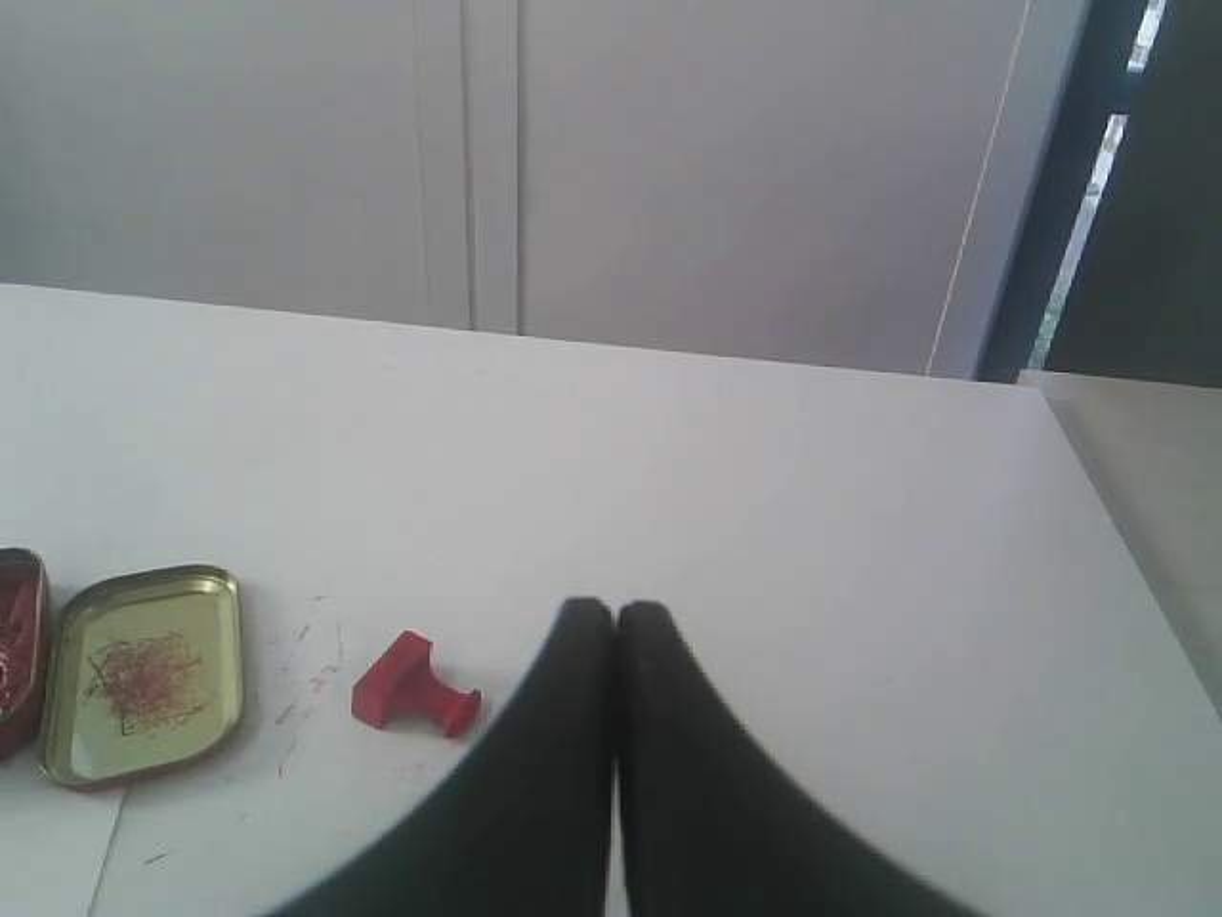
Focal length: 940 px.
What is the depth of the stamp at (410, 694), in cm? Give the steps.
Actual size ≈ 5.2 cm
Opposite edges: (374, 662), (456, 736)
Size in the image = √((456 - 374)² + (736 - 662)²) = 110 px
Depth = focal length · actual size / size in the image = 940 · 5.2 / 110 = 44.4 cm
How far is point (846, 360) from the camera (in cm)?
109.4
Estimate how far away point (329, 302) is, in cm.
110.6
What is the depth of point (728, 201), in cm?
100.7
